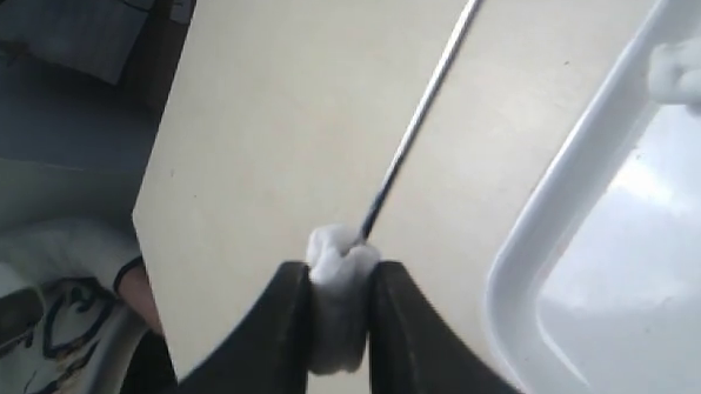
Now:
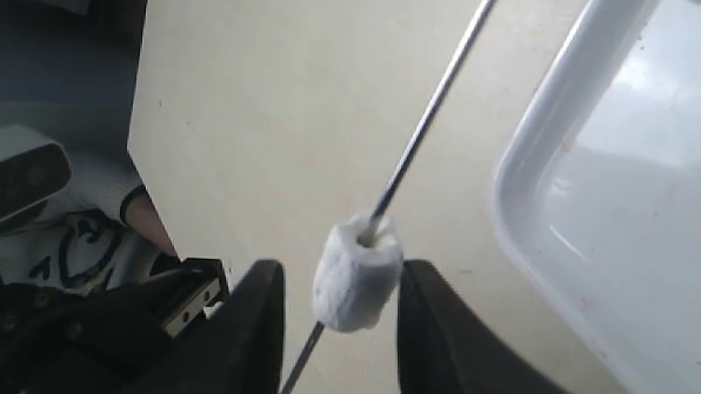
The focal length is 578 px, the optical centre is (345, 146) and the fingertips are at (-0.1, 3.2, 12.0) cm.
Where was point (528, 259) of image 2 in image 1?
[513, 362]
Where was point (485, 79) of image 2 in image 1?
[484, 176]
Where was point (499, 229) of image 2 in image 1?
[488, 329]
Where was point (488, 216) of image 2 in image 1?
[480, 316]
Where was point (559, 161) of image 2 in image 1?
[553, 265]
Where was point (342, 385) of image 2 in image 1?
out of view
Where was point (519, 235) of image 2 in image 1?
[508, 339]
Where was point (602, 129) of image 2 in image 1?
[598, 234]
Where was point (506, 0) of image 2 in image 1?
[509, 101]
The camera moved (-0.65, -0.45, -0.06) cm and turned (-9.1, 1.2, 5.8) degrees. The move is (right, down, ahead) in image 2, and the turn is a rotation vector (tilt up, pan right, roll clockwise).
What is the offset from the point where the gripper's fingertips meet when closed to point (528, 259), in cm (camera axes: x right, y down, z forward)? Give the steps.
Same point in image 1: (513, 362)
Lens distortion: small, but there's too little parallax to triangulate reliably
Depth ~ 22.0 cm
Right of the camera = (x - centre x) * depth / focal length = (528 - 345) * 22.0 / 578 = 7.0 cm
Down from the camera = (y - centre y) * depth / focal length = (259 - 146) * 22.0 / 578 = 4.3 cm
Offset = (right, down, depth) - fingertips = (7.0, 4.3, 22.0) - (-0.1, 3.2, 12.0) = (7.1, 1.1, 10.0) cm
Would closing now pinch that exact spot? no
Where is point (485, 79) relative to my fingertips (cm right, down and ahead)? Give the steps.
Same point in image 1: (484, 176)
Lens distortion: small
Corrected for the turn = (484, 176) rotated by (9.1, -1.2, -5.8) degrees = (470, 71)
Parallax in x = 470 - 485 = -15 px
Pixels from centre = 470 - 345 = 125 px
Depth = (focal length * move right - pixels from centre * move ahead) / parallax = (578 * (-0.65) - 125 * (-0.06)) / (-15) = (-375.7 - (-7.5)) / (-15) = -368.2 / (-15) = 24.5 cm
Right of the camera = (x - centre x) * depth / focal length = (485 - 345) * 24.5 / 578 = 5.9 cm
Down from the camera = (y - centre y) * depth / focal length = (79 - 146) * 24.5 / 578 = -2.8 cm
Offset = (right, down, depth) - fingertips = (5.9, -2.8, 24.5) - (-0.1, 3.2, 12.0) = (6.0, -6.0, 12.5) cm
Would closing now pinch that exact spot? no
